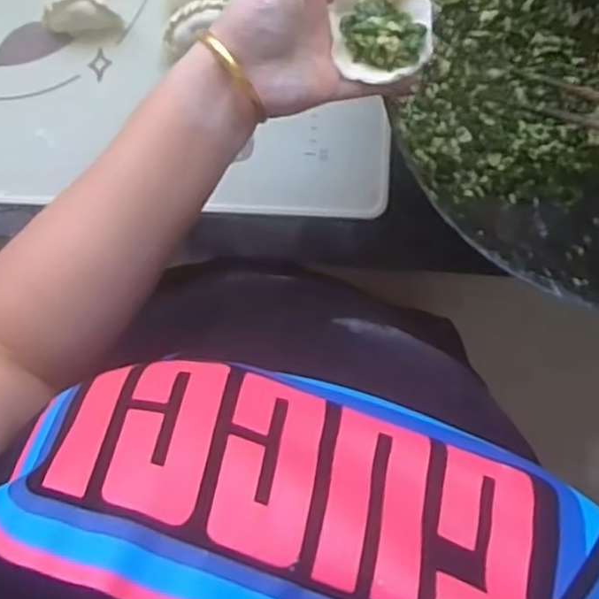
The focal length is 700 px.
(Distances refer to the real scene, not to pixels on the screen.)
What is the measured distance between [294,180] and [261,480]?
13.47 inches

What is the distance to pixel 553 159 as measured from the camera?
0.524 m

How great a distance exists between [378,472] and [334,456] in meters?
0.017

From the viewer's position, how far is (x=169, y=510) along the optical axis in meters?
0.224

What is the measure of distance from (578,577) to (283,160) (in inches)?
14.71

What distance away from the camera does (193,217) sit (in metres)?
0.377

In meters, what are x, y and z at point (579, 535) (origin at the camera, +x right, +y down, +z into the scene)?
(0.099, 0.084, 0.261)

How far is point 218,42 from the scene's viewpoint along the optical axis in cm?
34.9

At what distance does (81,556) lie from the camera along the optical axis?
0.207 metres

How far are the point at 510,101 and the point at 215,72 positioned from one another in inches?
10.05

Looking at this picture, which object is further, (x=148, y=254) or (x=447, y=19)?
(x=447, y=19)

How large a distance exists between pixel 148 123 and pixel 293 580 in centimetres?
23.1

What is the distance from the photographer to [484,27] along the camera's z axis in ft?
1.637

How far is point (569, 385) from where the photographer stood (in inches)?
33.91

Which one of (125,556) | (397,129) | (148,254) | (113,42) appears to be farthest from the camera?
(113,42)

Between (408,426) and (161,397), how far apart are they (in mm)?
97

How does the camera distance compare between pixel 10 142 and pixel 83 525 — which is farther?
pixel 10 142

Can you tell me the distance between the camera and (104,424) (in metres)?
0.246

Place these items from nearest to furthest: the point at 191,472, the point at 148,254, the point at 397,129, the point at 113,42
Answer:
the point at 191,472 < the point at 148,254 < the point at 397,129 < the point at 113,42

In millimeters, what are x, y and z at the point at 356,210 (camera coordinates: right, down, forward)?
(43, -69, 541)

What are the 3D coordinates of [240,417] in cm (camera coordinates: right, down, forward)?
(-2.2, 4.3, 25.6)

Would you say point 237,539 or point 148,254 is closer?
point 237,539

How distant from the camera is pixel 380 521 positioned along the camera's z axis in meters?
0.241
